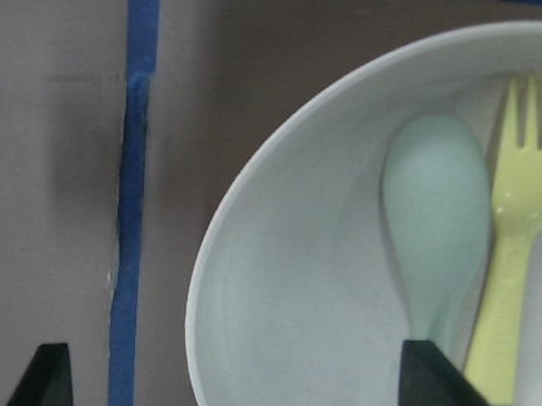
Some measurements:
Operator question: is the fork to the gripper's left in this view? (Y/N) N
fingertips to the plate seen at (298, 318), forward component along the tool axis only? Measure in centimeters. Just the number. 6.4
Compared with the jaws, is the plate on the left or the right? right
